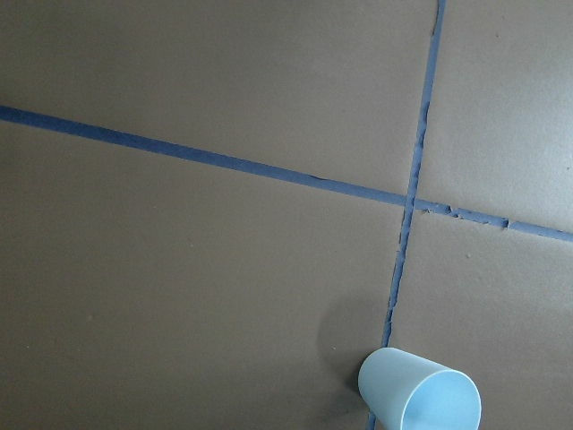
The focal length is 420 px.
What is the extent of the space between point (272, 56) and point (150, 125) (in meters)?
0.115

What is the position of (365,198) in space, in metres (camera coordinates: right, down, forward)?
(0.072, -0.017, 0.381)

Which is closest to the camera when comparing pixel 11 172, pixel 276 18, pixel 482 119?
pixel 11 172

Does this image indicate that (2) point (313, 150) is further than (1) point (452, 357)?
No

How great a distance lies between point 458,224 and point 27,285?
1.244 feet

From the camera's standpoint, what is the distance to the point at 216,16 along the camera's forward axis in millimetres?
327

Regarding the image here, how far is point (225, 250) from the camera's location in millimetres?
340

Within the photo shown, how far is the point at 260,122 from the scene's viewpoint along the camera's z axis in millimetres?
343

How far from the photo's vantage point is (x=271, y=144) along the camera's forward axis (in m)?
0.348

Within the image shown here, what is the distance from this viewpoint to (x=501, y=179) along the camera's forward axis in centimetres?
43.3

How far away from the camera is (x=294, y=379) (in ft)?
1.202

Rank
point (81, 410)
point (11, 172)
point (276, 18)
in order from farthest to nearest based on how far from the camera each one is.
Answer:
point (276, 18)
point (81, 410)
point (11, 172)

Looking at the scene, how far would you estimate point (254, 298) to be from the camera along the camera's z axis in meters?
0.350

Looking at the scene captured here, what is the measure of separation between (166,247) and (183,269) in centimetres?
2.1

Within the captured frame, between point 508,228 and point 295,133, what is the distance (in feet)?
0.839

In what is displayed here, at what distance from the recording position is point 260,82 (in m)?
0.342

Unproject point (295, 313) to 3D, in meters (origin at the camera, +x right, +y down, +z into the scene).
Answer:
(0.008, 0.084, 0.364)

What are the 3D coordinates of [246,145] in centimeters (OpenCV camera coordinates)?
(-3.3, -5.9, 34.1)

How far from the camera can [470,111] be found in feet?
1.361

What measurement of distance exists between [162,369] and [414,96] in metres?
0.326

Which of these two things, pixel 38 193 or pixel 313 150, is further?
pixel 313 150

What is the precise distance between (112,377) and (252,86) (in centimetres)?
25.2
